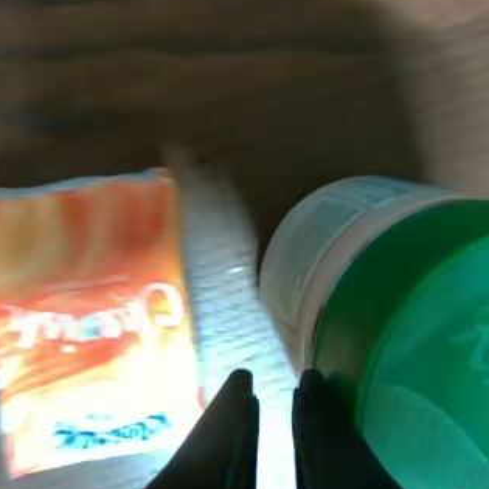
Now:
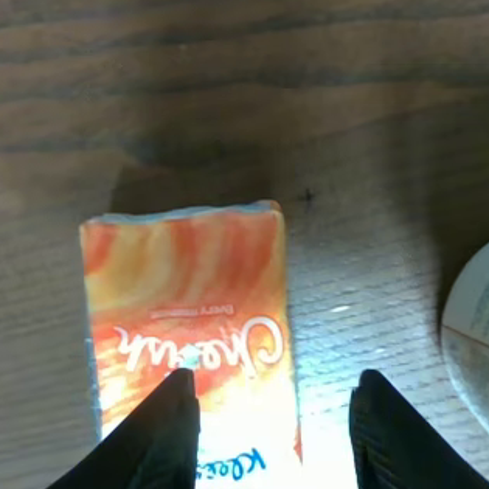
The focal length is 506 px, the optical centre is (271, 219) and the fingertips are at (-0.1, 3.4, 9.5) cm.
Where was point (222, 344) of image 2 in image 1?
[120, 312]
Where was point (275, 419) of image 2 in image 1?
[176, 381]
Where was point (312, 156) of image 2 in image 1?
[205, 121]
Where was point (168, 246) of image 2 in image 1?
[57, 218]
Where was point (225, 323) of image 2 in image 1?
[122, 292]
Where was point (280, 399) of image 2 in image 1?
[180, 361]
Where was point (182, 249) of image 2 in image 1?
[72, 221]
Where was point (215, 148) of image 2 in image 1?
[102, 115]
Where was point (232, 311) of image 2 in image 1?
[128, 279]
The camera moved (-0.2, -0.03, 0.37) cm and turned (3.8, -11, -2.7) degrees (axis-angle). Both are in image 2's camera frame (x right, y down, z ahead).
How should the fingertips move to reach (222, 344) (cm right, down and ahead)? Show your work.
In image 1: (120, 312)
Lens distortion: small
Without the rotation = (120, 312) rotated by (-3.8, 11, 2.7) degrees = (215, 338)
Parallax in x = 215 - 222 = -7 px, too small to triangulate
Depth: about 12.3 cm
Right of the camera = (x - centre x) * depth / focal length = (222 - 271) * 12.3 / 506 = -1.2 cm
Down from the camera = (y - centre y) * depth / focal length = (344 - 219) * 12.3 / 506 = 3.0 cm
From the fingertips = (right, down, depth) - fingertips = (-1.2, 3.0, 12.3) - (-0.1, 3.4, 9.5) = (-1.1, -0.4, 2.8) cm
Between the fingers? no
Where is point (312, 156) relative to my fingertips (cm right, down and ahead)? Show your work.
In image 1: (205, 121)
Lens distortion: small
Without the rotation = (205, 121) rotated by (-3.8, 11, 2.7) degrees = (307, 155)
Parallax in x = 307 - 312 = -5 px, too small to triangulate
Depth: about 14.8 cm
Right of the camera = (x - centre x) * depth / focal length = (312 - 271) * 14.8 / 506 = 1.2 cm
Down from the camera = (y - centre y) * depth / focal length = (156 - 219) * 14.8 / 506 = -1.8 cm
From the fingertips = (right, down, depth) - fingertips = (1.2, -1.8, 14.8) - (-0.1, 3.4, 9.5) = (1.3, -5.2, 5.3) cm
Between the fingers? no
